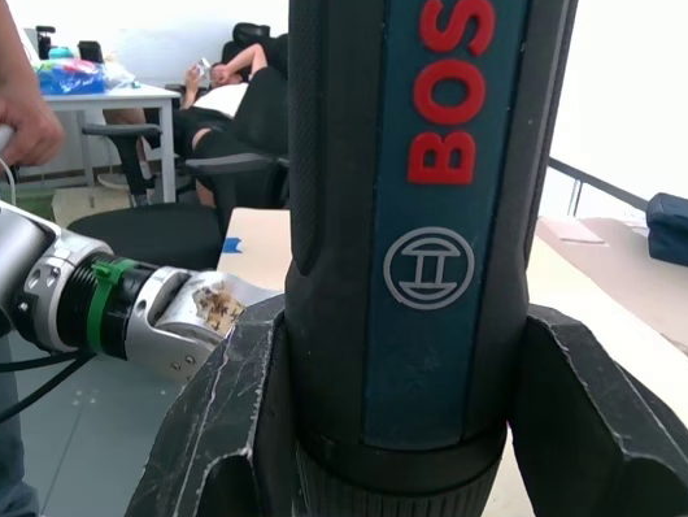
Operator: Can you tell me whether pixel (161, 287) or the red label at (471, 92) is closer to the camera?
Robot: the red label at (471, 92)
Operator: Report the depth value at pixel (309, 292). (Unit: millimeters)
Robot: 71 millimeters
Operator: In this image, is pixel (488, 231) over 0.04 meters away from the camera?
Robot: yes
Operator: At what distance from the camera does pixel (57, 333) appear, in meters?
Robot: 0.275 meters
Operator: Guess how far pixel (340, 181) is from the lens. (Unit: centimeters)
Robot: 6.3 centimeters
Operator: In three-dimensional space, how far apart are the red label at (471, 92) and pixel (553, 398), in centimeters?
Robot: 4.3 centimeters
